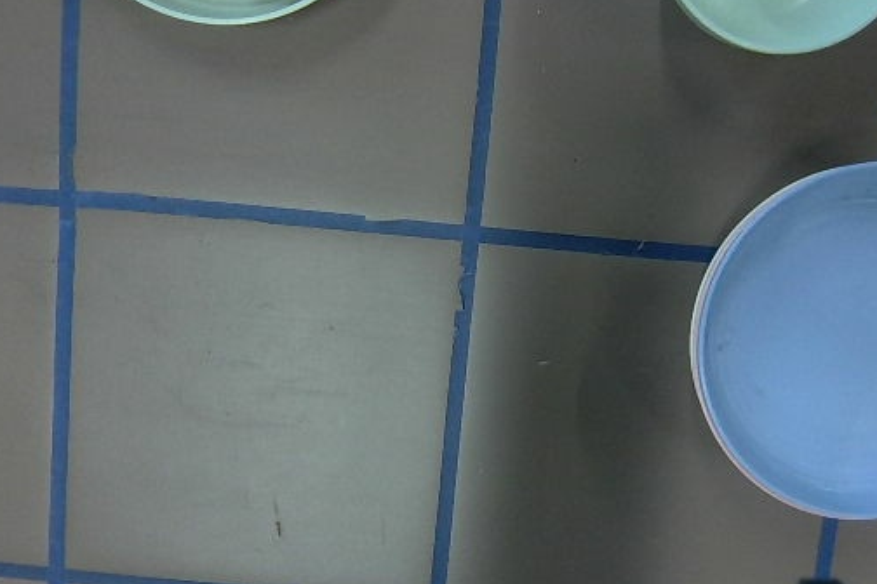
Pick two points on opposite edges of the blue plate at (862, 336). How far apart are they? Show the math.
True span ≈ 20.3 cm
Edges: (862, 165), (862, 517)
Span in pixels = 517 - 165 = 352 px
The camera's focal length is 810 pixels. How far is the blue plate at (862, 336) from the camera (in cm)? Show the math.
Distance = focal length × true span / span in pixels = 810 × 20.3 / 352 = 46.7 cm
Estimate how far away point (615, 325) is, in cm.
49.4
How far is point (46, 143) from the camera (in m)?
0.480
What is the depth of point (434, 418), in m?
0.501
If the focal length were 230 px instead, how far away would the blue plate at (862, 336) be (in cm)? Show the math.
Distance = focal length × true span / span in pixels = 230 × 20.3 / 352 = 13.3 cm
